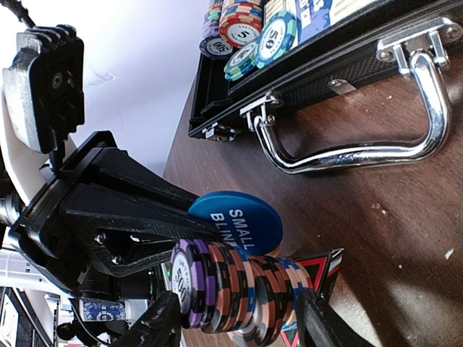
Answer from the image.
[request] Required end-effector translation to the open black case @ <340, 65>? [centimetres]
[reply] I'd say 4 centimetres to the right, 9 centimetres up and 4 centimetres forward.
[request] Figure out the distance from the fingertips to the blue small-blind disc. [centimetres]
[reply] My estimate: 4 centimetres.
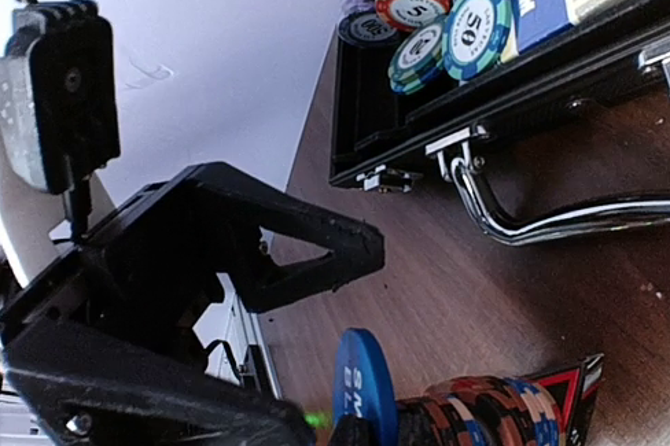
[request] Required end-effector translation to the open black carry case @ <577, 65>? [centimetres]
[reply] I'd say 5 centimetres to the right, 7 centimetres up and 5 centimetres forward.
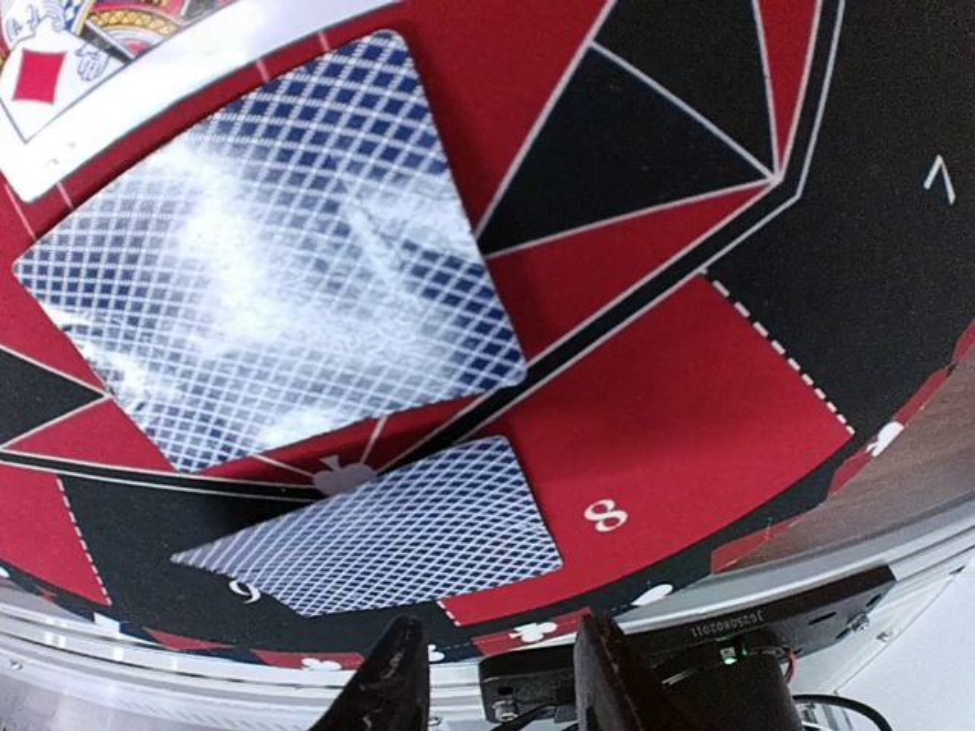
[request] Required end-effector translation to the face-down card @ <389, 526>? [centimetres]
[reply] I'd say 3 centimetres to the left, 1 centimetre up and 3 centimetres forward.
